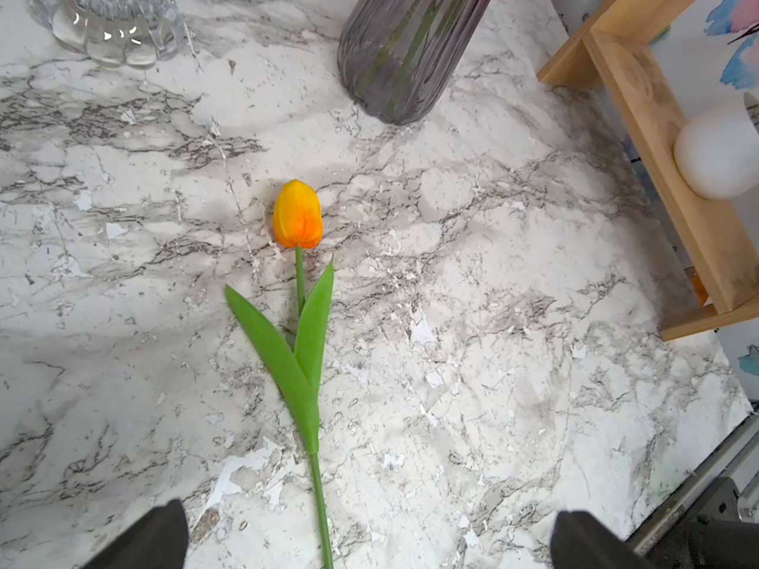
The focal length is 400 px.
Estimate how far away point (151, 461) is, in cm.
21.2
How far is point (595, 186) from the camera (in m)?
0.521
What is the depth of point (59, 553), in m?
0.185
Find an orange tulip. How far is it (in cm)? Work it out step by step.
Pixel: (298, 219)
Edges: (273, 214), (320, 214)
Apparent size = 320 - 273 = 47 px
Real size ≈ 3.1 cm
Depth = focal length × real size / apparent size = 400 × 3.1 / 47 = 26.4 cm
